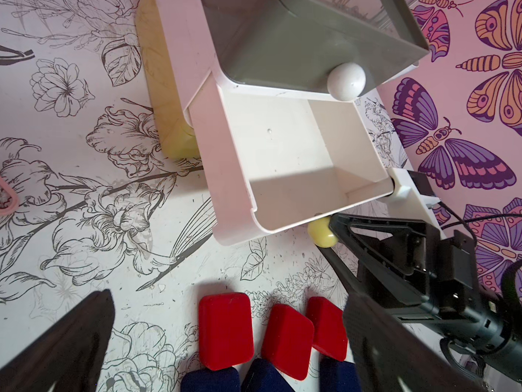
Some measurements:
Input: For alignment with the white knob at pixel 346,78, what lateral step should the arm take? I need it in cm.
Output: right: 9
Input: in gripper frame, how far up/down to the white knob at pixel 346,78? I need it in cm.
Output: up: 6
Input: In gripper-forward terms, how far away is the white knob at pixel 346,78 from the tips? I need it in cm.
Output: 14
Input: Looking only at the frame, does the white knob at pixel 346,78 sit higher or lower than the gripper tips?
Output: higher
